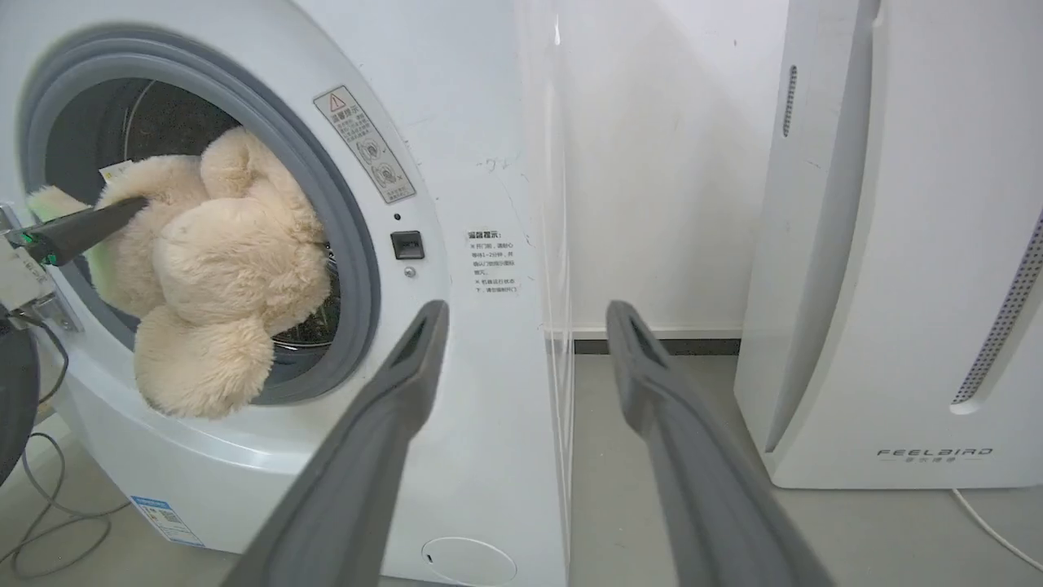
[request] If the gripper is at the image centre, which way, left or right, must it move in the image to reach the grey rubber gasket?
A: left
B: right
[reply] A
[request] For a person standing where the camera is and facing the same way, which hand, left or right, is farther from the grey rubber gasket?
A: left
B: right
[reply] B
